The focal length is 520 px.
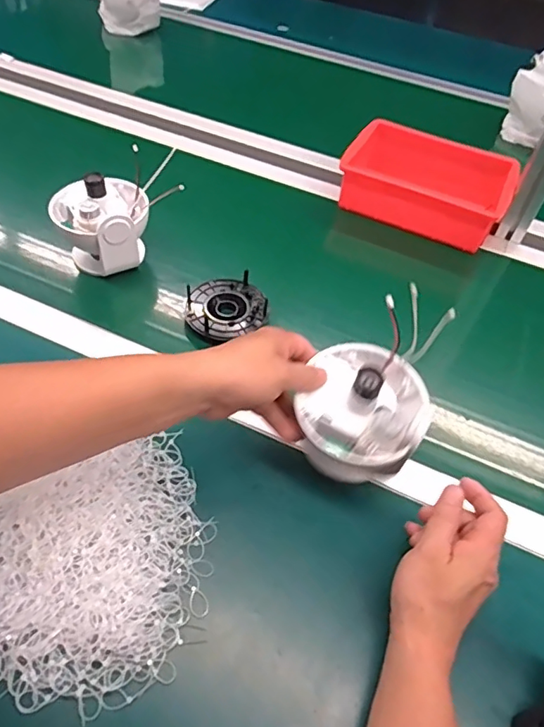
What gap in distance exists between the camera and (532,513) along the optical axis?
20.06 inches

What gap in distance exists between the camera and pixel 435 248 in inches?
30.52

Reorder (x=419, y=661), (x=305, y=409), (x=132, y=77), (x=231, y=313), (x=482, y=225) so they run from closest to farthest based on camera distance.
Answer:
(x=419, y=661) → (x=305, y=409) → (x=231, y=313) → (x=482, y=225) → (x=132, y=77)

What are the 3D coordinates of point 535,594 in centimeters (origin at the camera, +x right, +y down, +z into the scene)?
(23.1, 20.2, 45.5)

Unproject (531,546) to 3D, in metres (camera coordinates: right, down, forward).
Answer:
(0.241, 0.169, 0.482)

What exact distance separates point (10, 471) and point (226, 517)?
0.193m

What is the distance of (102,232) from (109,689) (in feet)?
1.485

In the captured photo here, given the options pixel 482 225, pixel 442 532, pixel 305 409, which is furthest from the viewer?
pixel 482 225

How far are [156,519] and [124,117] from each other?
2.494ft

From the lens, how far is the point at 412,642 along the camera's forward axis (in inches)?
14.52

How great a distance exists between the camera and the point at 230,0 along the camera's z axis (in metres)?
1.361

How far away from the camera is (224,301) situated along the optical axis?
0.637 metres

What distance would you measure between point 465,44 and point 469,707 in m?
1.550

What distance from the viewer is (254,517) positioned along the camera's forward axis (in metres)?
0.490

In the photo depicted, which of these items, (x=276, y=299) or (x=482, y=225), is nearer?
(x=482, y=225)

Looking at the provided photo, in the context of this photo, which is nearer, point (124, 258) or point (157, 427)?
point (157, 427)

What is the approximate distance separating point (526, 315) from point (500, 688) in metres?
0.464

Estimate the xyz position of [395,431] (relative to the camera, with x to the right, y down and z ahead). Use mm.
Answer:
(99, 55, 418)

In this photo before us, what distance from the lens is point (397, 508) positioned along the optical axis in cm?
50.6

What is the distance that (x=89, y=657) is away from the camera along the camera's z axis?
0.389m

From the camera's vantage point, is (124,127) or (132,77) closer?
(124,127)

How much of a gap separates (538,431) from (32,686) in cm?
54.3

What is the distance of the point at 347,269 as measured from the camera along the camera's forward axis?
0.829 metres
